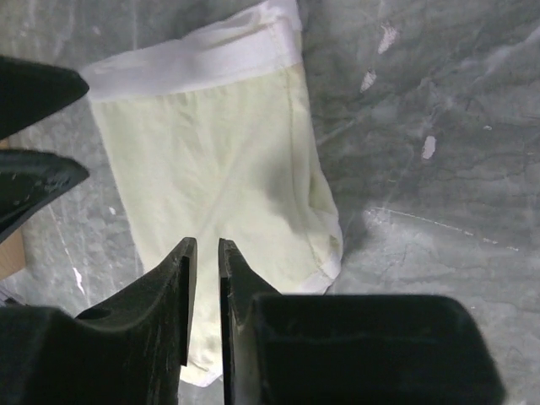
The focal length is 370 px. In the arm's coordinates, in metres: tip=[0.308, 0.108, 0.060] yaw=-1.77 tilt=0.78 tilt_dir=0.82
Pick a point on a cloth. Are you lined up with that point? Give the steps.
Cloth: pixel (199, 97)
Where the gripper would land, going straight down: (264, 209)
Gap right in the image ≈ -0.040 m
Gap up in the image ≈ 0.047 m
Image right, in the arm's axes = (cos(yaw), sin(yaw)) = (cos(-1.77), sin(-1.77)) = (-0.198, -0.980)
Image up, in the arm's axes = (-sin(yaw), cos(yaw)) = (0.980, -0.198)
Move = gap right × image right + gap up × image up = -0.040 × (-0.198, -0.980) + 0.047 × (0.980, -0.198) = (0.054, 0.030) m
Target = tip + move = (0.308, 0.108) + (0.054, 0.030) = (0.362, 0.138) m
Length of the move = √(0.054² + 0.030²) = 0.062 m
Lined up (within 0.02 m)? 0.062 ≥ 0.02, so no
